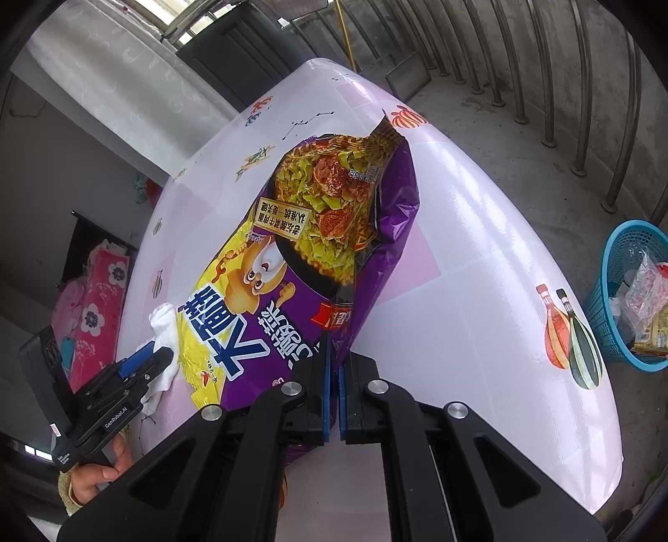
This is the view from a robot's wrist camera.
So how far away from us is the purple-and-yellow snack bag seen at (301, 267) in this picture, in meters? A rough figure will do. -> 0.15 m
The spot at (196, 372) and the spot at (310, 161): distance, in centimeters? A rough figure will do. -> 17 cm
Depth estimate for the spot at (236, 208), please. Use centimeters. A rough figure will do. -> 26 cm
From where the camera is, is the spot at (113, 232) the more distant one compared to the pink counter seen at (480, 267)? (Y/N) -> Y
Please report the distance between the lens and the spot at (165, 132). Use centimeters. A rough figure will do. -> 68 cm
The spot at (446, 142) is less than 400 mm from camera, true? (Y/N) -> Y
